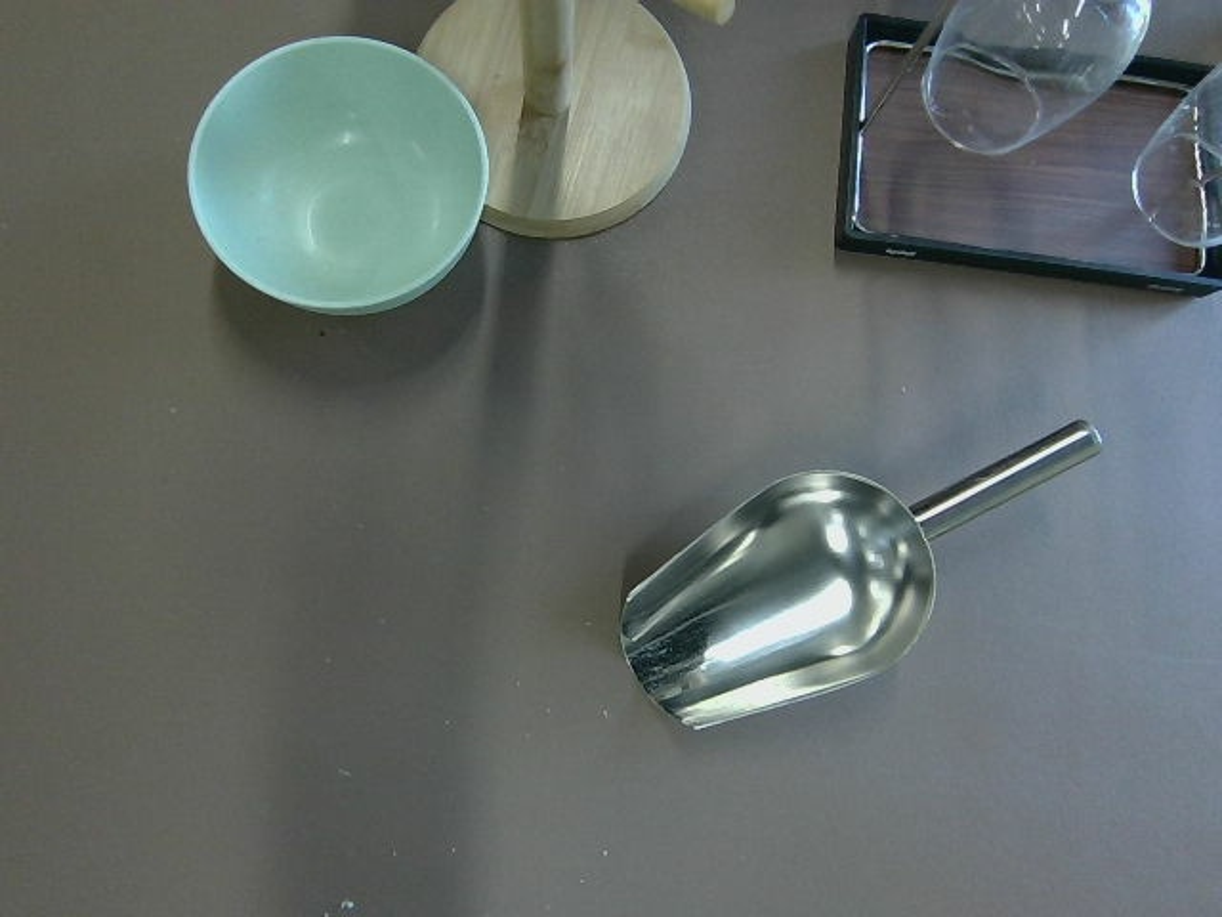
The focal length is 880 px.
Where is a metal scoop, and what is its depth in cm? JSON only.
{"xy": [799, 597], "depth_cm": 41.9}
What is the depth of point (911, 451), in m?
0.461
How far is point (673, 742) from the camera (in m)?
0.427
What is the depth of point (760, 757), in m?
0.429
